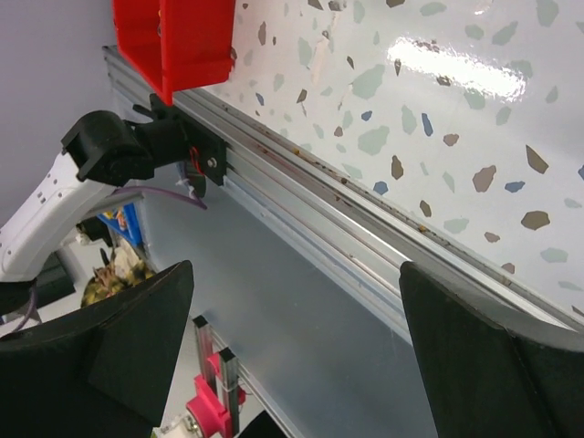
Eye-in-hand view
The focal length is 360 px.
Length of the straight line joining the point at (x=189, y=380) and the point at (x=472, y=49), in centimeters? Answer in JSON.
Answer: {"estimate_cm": 116.1}
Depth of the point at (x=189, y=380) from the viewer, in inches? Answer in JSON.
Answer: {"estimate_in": 43.6}
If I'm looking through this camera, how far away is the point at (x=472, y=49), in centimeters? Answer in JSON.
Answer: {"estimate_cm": 21.0}
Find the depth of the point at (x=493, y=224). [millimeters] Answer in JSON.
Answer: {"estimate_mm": 242}
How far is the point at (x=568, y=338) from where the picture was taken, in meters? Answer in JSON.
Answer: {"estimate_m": 0.067}
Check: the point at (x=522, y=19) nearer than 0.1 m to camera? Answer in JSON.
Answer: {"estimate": false}
